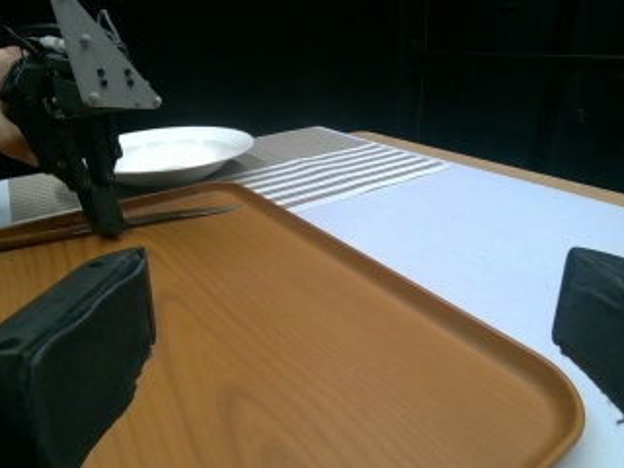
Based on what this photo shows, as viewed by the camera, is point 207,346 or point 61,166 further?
point 61,166

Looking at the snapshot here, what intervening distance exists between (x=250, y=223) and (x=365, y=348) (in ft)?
0.60

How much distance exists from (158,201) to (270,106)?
50.9cm

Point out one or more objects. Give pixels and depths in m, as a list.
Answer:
- knife (178, 217): 0.383 m

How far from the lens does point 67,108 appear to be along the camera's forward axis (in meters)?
0.30

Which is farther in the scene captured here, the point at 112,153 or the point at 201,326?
the point at 112,153

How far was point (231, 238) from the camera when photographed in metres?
0.35

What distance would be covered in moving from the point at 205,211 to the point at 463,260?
0.748 feet

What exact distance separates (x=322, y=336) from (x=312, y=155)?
14.93 inches

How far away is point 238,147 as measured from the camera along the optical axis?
542 millimetres

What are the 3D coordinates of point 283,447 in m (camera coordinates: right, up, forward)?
(-0.011, -0.086, 0.170)

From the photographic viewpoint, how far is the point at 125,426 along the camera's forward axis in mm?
183

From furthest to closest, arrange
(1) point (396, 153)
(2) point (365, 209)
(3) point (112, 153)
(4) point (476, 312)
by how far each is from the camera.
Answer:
(1) point (396, 153)
(2) point (365, 209)
(3) point (112, 153)
(4) point (476, 312)

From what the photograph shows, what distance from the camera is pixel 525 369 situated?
0.647 feet

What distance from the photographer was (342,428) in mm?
178

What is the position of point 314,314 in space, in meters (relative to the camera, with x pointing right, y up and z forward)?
(0.002, -0.048, 0.251)

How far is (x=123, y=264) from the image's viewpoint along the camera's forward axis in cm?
7.7

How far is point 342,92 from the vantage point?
0.95 metres
